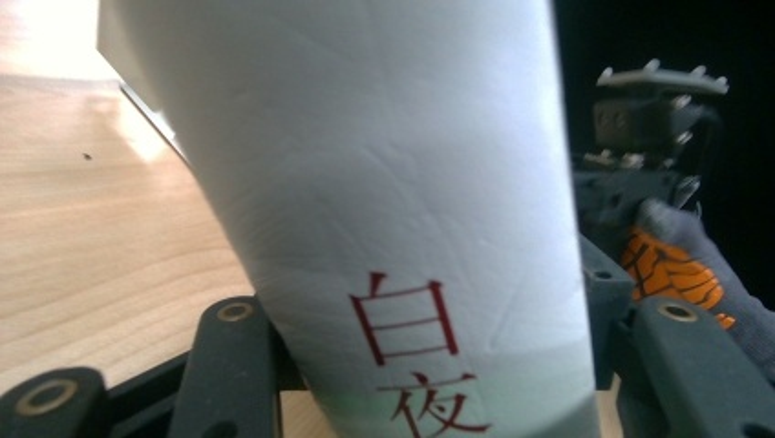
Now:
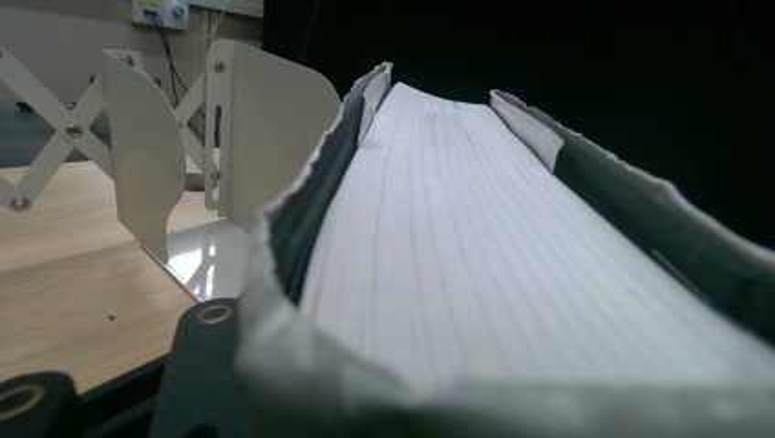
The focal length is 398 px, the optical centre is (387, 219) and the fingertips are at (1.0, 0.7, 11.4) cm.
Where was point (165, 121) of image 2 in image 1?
out of view
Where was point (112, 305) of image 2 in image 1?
[87, 143]
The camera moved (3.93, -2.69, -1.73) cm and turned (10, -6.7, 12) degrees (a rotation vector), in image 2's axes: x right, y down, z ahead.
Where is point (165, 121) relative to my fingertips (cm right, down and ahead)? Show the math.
Same point in image 1: out of view, so can't triangulate
Estimated depth ≈ 23.7 cm
Right of the camera ≈ -13.4 cm
Down from the camera ≈ -5.9 cm
Offset = (right, down, depth) - fingertips = (-13.4, -5.9, 23.7) - (1.0, 0.7, 11.4) = (-14.4, -6.6, 12.3) cm
Would the fingertips close on that exact spot? no
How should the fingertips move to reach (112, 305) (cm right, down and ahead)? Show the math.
Same point in image 1: (87, 143)
Lens distortion: small
Without the rotation = (87, 143) rotated by (-10, 6.7, -12) degrees = (154, 270)
Shift in x = 154 - 112 = 42 px
Pixels from centre = 154 - 387 = -233 px
Depth = (focal length * move right - pixels from centre * move ahead) / shift = (398 * 3.93 - (-233) * (-1.73)) / 42 = (1564.14 - 403.09) / 42 = 1161.05 / 42 = 27.6 cm
Right of the camera ≈ -19.3 cm
Down from the camera ≈ 6.1 cm
Offset = (right, down, depth) - fingertips = (-19.3, 6.1, 27.6) - (1.0, 0.7, 11.4) = (-20.3, 5.4, 16.2) cm
Would the fingertips close on that exact spot? no
